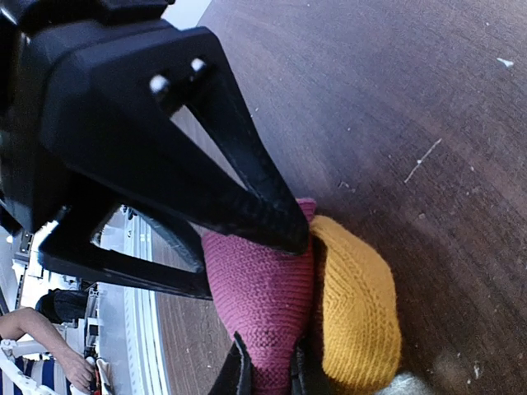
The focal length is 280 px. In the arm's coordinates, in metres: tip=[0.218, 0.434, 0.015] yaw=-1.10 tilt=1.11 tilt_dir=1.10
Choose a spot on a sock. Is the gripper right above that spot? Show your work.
Sock: at (260, 284)
Spot straight below the gripper: (290, 342)
Error right in the image ≈ 0.014 m (measured parallel to the ground, though from here the point appears left of the landing spot)
Error up in the image ≈ 0.022 m
Image right, in the arm's axes = (cos(yaw), sin(yaw)) = (cos(-1.10), sin(-1.10)) = (0.454, -0.891)
Image up, in the arm's axes = (-sin(yaw), cos(yaw)) = (0.891, 0.454)
Move = error right * image right + error up * image up = 0.014 * (0.454, -0.891) + 0.022 * (0.891, 0.454) = (0.026, -0.002) m
Goal = tip + move = (0.218, 0.434) + (0.026, -0.002) = (0.244, 0.432) m
Length of the move = sqrt(0.026^2 + (-0.002)^2) = 0.026 m
Lined up (within 0.02 m)? 0.026 >= 0.02, so no
